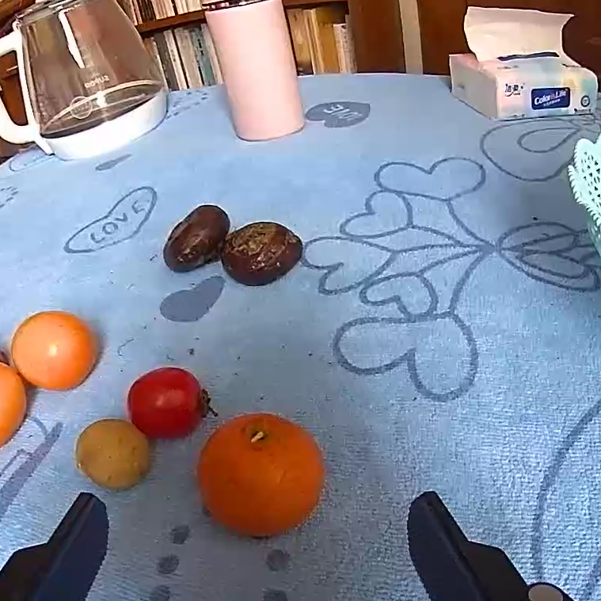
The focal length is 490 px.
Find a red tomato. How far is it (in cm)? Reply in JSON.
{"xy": [169, 403], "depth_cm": 17.4}
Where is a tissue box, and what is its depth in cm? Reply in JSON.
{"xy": [520, 71], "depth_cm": 31.7}
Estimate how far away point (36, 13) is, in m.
0.36
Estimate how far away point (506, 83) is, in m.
0.32
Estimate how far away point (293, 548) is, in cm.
14.6
